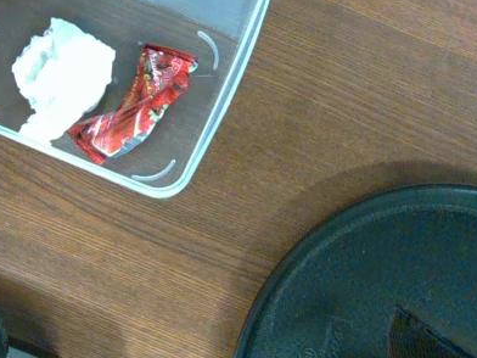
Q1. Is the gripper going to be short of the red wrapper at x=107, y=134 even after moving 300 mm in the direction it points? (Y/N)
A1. N.

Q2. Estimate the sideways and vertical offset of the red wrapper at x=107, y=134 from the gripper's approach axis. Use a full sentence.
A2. To line the gripper up with the red wrapper at x=107, y=134 in its own frame, it should move 69 mm to the left and 22 mm down.

